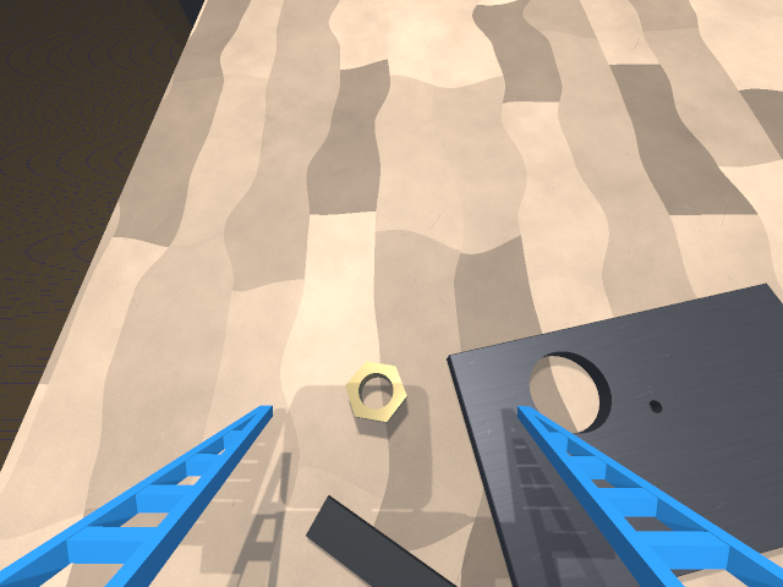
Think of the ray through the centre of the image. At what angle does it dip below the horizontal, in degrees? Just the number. 66
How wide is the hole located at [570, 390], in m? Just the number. 0.04
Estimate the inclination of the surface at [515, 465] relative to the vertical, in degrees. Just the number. 90
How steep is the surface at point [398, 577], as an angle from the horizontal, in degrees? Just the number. 0
